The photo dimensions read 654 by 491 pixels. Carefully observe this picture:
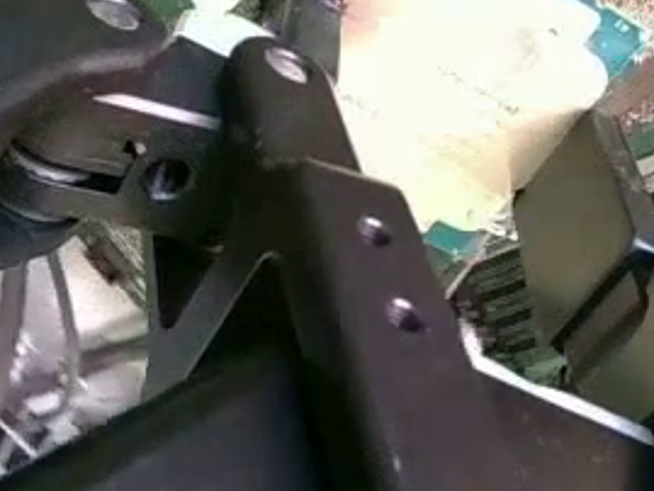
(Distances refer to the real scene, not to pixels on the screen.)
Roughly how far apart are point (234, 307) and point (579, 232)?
0.064m

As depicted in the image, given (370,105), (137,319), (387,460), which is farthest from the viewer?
(137,319)

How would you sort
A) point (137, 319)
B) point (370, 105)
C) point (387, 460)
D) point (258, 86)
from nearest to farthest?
point (387, 460) → point (258, 86) → point (370, 105) → point (137, 319)

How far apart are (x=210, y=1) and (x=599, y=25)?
95 millimetres

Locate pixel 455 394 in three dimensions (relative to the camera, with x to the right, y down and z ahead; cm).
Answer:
(1.0, 1.2, 7.7)

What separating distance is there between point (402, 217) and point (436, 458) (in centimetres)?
3.1

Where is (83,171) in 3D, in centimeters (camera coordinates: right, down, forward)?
(-2.6, -0.8, 10.7)

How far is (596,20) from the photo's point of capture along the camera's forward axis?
5.73 inches

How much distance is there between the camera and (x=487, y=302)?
0.874 ft

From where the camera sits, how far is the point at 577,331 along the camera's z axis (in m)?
0.134

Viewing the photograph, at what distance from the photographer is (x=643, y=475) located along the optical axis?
0.092 metres

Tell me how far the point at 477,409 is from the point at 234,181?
0.137ft

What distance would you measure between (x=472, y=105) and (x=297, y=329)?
0.078 m

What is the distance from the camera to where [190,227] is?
113 millimetres

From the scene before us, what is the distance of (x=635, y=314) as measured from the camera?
0.401ft

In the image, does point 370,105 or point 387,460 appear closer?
point 387,460

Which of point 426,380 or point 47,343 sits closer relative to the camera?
point 426,380

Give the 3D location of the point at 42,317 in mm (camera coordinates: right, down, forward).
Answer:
(-90, 22, 314)

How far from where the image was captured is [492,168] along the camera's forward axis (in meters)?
0.158

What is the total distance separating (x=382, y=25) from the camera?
14.3 centimetres

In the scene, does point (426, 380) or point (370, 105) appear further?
point (370, 105)

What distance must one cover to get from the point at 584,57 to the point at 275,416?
0.307ft

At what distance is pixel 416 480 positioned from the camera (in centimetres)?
6.8
